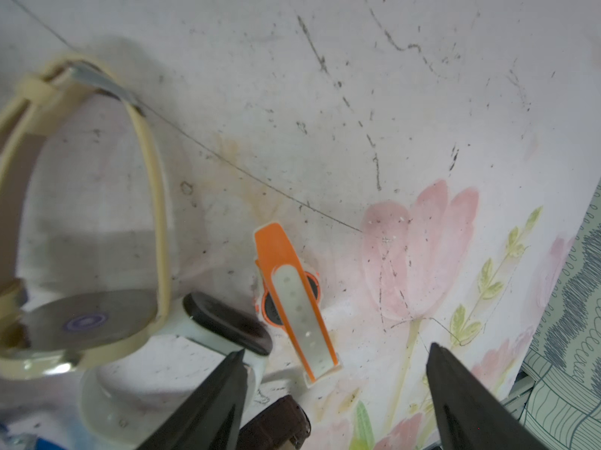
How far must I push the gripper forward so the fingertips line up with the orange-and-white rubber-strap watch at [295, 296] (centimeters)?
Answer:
0.8 centimeters
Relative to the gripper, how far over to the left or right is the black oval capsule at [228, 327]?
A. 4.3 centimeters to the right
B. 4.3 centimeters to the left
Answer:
B
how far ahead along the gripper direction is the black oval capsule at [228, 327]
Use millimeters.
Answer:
10 millimeters
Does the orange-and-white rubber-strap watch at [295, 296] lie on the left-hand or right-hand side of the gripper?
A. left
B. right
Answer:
A
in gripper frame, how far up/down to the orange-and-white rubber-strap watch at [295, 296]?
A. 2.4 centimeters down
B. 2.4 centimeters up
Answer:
B
